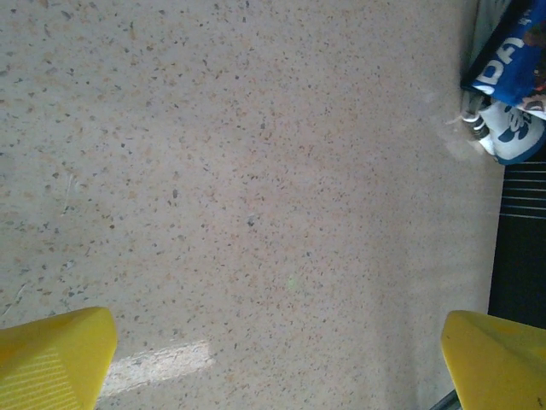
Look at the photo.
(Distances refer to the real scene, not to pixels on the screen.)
Distance (the spot at 365,196, the spot at 159,233) ... 22.0 centimeters
Distance (the spot at 244,388, the spot at 414,277) ... 28.0 centimeters
Distance (the spot at 389,174, the spot at 201,89) ... 24.3 centimeters
depth at the spot at 414,277 ... 43.8 centimeters
the spot at 365,196 range from camera ... 34.5 centimeters
distance from camera to the spot at 389,174 ... 37.3 centimeters
the spot at 170,378 depth value ... 21.5 centimeters
camera depth of the spot at 244,388 ... 25.8 centimeters
